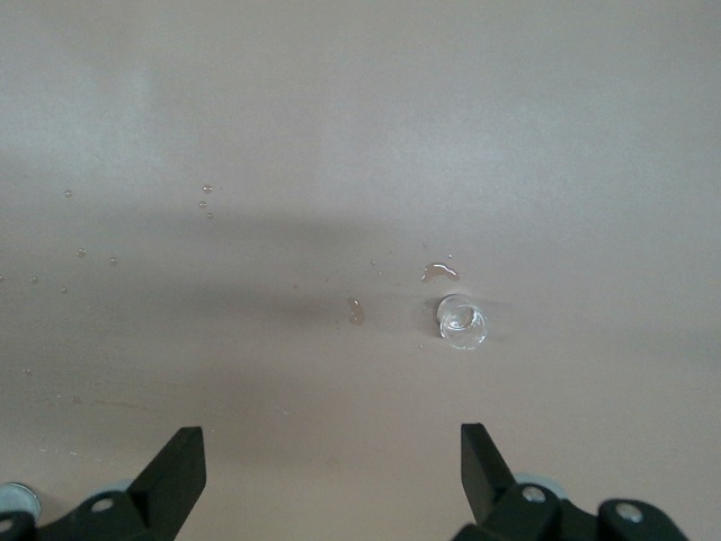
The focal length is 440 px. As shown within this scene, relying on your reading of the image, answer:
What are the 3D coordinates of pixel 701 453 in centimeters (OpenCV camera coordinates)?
(41.8, 22.4, 53.4)

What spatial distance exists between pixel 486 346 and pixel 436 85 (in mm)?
307

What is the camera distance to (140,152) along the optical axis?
1.675 ft

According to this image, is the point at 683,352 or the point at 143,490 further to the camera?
the point at 683,352

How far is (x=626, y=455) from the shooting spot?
54.1cm

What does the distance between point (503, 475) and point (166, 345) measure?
525mm

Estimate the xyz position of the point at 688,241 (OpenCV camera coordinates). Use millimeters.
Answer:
(368, -35, 488)

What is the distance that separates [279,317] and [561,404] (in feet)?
1.19

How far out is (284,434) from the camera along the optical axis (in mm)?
565

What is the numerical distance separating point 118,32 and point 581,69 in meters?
0.51

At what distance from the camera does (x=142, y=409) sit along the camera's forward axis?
57.1cm

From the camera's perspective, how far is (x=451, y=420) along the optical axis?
1.793ft

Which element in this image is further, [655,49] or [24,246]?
[24,246]

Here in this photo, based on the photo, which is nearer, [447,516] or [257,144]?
[257,144]

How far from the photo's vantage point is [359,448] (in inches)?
22.11

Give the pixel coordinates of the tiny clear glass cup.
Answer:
(462, 320)

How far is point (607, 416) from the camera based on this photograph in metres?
0.53

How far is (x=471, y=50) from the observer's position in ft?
1.53
